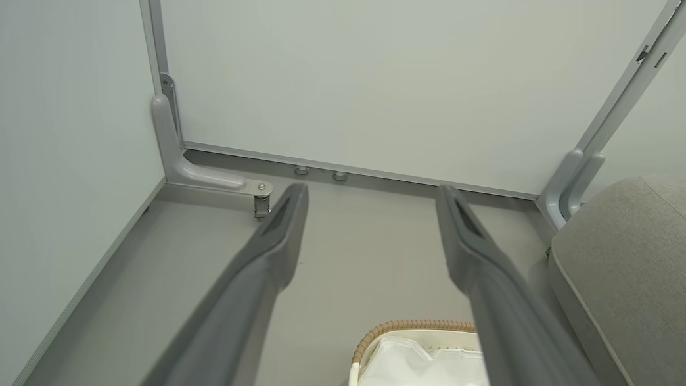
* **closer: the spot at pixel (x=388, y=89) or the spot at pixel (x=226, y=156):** The spot at pixel (x=388, y=89)
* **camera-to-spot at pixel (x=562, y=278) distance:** 60.3 cm
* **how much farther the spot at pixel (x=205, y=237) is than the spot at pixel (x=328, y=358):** 16.9 cm
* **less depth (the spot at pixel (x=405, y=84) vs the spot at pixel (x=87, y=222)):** The spot at pixel (x=87, y=222)
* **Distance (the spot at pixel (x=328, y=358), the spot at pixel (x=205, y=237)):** 37.3 cm
